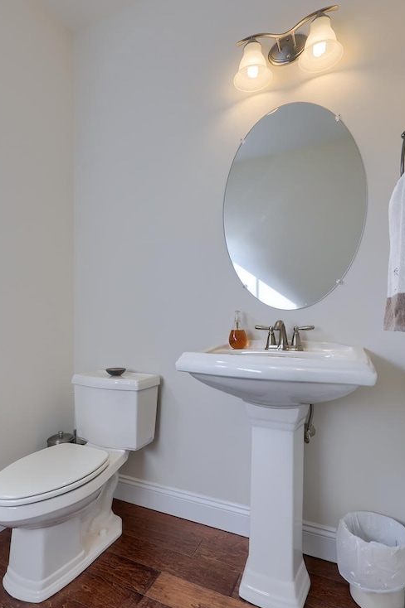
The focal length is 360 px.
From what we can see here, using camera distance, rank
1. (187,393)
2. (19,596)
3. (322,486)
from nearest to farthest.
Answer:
1. (19,596)
2. (322,486)
3. (187,393)

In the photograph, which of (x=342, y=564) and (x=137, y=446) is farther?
(x=137, y=446)

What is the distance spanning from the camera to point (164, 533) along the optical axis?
1606mm

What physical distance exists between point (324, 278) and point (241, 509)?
1.10 metres

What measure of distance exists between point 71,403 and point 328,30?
7.00 feet

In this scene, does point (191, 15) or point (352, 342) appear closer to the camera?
point (352, 342)

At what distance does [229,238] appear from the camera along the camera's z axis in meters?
1.67

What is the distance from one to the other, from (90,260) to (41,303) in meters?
0.36

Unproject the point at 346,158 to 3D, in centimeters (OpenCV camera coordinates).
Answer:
(57, -58, 149)

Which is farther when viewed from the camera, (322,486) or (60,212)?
(60,212)

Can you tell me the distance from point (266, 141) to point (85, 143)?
1071mm

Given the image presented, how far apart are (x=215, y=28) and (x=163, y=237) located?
993 mm

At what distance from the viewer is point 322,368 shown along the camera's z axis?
102 centimetres

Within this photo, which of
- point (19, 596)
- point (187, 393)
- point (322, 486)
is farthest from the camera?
point (187, 393)

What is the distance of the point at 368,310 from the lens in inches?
55.9

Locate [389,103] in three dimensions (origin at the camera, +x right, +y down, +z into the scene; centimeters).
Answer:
(70, -75, 141)

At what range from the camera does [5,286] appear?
1.68 metres

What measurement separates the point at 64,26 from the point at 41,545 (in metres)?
2.59

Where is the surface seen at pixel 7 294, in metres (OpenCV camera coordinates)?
(-0.94, -0.04, 1.69)

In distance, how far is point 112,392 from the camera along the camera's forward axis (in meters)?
1.64

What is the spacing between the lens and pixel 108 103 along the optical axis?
200 cm

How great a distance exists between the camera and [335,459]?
1453 mm

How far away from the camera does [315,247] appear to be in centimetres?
154
